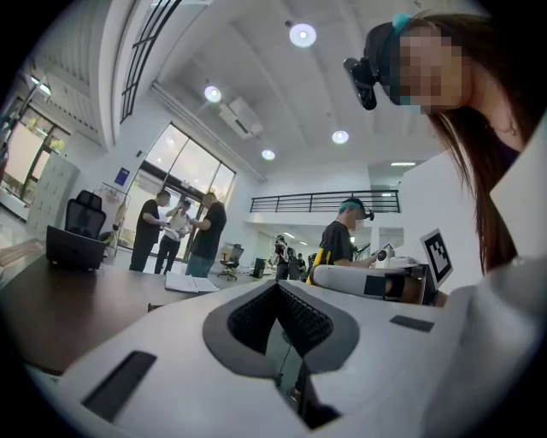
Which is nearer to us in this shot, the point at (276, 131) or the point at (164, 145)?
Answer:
The point at (164, 145), I think.
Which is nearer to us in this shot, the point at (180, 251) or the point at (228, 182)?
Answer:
The point at (180, 251), I think.
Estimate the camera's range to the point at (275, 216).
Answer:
Roughly 17.1 feet.
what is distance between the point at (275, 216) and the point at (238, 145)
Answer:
About 11.5 feet.
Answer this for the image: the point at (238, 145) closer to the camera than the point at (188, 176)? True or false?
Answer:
False.
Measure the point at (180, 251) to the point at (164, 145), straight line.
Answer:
Close to 11.9 feet.
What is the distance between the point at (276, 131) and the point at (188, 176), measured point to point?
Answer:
Roughly 12.6 feet.
